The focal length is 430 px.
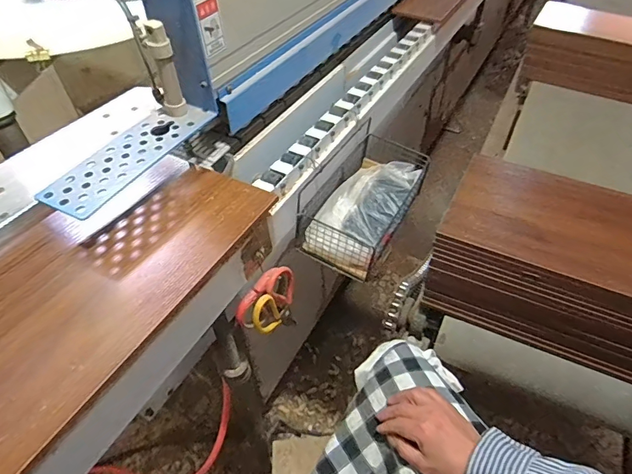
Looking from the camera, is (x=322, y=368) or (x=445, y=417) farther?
(x=322, y=368)

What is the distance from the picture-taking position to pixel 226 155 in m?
0.637

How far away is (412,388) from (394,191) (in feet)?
1.182

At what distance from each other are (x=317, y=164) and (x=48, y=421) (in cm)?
45.6

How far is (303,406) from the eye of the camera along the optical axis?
1.307 metres

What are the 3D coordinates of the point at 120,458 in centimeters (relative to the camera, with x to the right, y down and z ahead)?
(-53.7, 61.3, 121.9)

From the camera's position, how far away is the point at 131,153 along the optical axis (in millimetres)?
541

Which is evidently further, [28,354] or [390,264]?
[390,264]

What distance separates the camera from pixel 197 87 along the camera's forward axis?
579 mm

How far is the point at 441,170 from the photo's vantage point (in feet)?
7.104

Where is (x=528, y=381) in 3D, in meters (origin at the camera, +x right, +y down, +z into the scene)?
(0.343, 0.234, 0.666)

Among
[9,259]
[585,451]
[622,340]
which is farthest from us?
[585,451]

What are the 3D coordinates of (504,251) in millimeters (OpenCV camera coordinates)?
(263, 20, 576)

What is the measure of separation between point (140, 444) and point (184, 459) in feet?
0.448

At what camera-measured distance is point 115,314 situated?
445 millimetres

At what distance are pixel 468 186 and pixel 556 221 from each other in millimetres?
144

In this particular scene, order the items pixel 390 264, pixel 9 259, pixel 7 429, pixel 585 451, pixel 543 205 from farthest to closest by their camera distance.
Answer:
1. pixel 390 264
2. pixel 585 451
3. pixel 543 205
4. pixel 9 259
5. pixel 7 429

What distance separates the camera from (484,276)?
621 millimetres

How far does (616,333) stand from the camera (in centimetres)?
57.4

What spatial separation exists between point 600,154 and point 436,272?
767mm

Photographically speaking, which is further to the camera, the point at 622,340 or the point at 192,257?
the point at 622,340

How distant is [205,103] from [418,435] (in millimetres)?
511

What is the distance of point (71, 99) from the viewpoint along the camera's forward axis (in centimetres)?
239.2
